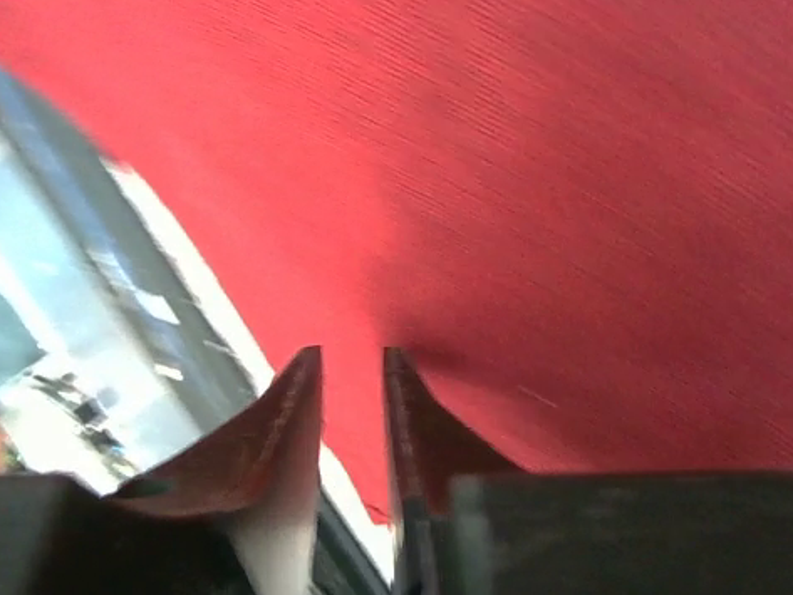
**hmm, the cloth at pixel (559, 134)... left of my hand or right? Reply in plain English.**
Right for the cloth.

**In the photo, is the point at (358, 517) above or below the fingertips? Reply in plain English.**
In the photo, the point at (358, 517) is below the fingertips.

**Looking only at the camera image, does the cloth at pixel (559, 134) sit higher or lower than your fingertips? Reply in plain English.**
The cloth at pixel (559, 134) is higher in the camera image.

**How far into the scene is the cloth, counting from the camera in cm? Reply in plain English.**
9.8 cm.

